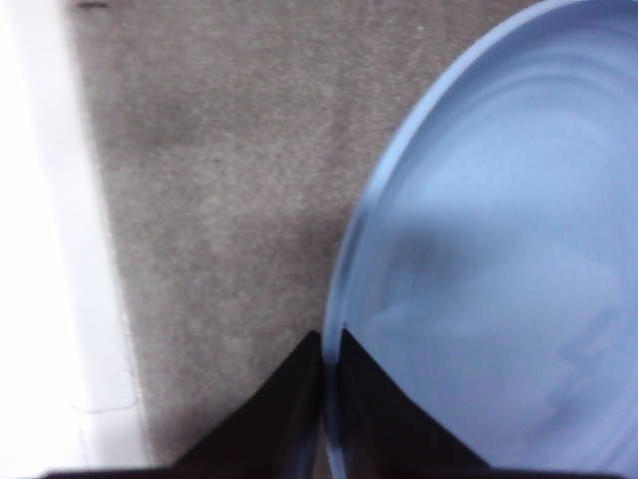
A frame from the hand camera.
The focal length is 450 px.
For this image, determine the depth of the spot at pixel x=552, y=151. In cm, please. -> 14.3 cm
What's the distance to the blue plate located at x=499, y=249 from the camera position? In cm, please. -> 14.4 cm
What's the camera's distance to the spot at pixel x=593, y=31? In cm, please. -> 13.6 cm
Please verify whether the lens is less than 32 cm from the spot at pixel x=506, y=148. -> yes
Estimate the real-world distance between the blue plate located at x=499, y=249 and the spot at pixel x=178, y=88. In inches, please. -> 4.5 in
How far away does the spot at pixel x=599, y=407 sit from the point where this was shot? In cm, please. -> 16.1 cm
